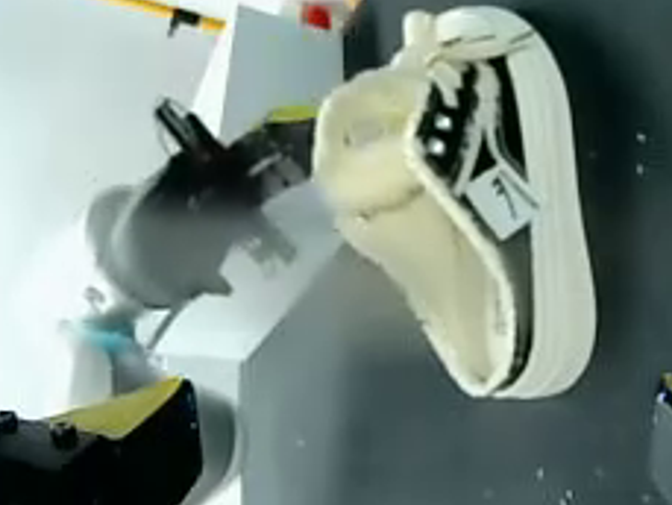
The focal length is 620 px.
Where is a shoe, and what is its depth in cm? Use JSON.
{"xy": [447, 145], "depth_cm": 29.9}
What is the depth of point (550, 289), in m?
0.29
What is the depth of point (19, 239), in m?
1.47
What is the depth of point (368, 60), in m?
0.67
